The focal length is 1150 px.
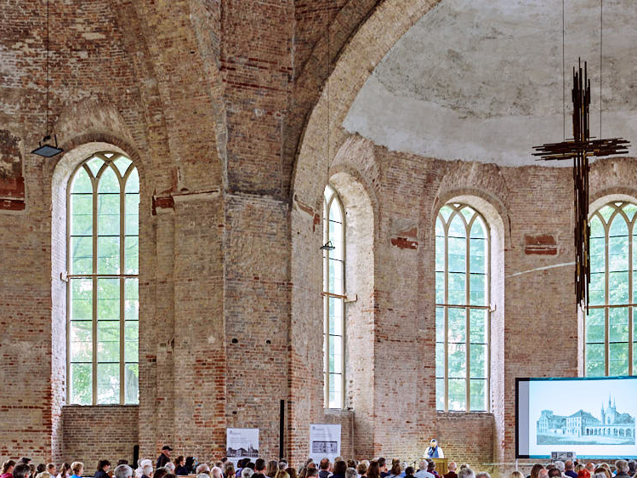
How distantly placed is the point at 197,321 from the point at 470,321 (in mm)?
12501

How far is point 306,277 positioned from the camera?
22639 mm

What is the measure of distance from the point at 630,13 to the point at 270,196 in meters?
12.3

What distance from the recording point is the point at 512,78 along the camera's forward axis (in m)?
31.1

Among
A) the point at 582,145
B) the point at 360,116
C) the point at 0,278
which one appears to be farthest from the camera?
the point at 360,116

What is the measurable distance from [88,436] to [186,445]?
496 centimetres

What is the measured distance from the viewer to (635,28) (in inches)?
1151

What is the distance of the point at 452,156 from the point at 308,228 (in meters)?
9.59

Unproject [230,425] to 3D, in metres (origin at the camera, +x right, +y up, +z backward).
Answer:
(-1.58, -3.38, -20.95)

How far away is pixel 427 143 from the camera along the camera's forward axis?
30999mm

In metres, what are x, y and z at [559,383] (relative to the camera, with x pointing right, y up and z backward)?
(5.96, -3.57, -28.19)

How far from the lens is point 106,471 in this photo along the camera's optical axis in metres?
20.5

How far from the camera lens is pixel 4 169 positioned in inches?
996

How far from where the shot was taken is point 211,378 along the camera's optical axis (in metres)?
21.2

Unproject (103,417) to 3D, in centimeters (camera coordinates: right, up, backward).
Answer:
(-470, -391, -2551)

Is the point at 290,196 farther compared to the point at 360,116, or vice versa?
the point at 360,116

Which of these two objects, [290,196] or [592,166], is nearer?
[290,196]

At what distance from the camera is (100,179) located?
26.6 m

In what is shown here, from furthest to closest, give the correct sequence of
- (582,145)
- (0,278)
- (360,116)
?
(360,116), (0,278), (582,145)

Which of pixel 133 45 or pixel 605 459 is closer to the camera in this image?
pixel 133 45

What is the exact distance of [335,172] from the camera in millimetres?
29537

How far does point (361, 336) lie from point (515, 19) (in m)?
9.13

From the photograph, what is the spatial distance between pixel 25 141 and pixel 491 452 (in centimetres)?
1497
